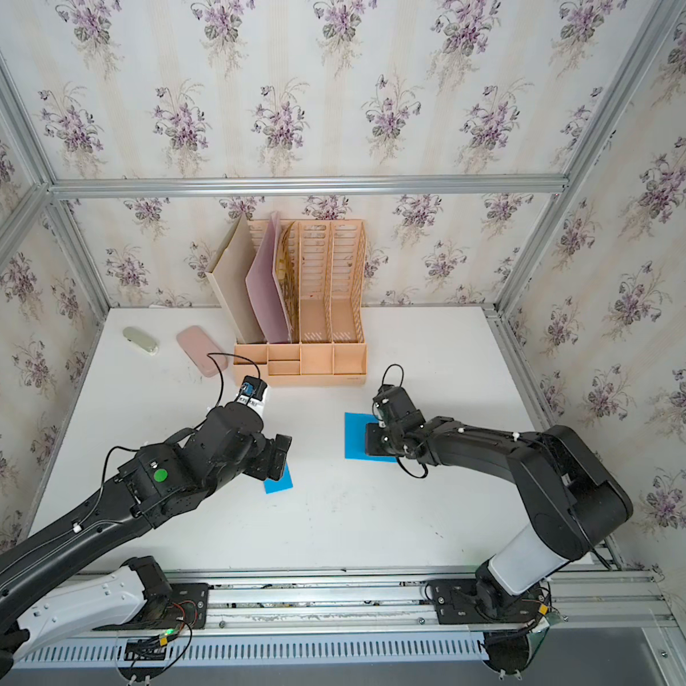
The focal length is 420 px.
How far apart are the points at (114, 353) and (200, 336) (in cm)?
23.5
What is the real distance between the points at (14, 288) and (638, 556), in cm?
136.3
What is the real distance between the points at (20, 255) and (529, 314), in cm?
128.8
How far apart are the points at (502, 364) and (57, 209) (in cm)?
118.0
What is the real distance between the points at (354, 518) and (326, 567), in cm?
11.0
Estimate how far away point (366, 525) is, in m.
0.841
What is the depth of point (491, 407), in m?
1.019
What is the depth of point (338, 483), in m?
0.896
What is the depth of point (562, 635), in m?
0.719
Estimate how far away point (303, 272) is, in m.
1.192
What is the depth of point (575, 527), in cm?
45.2
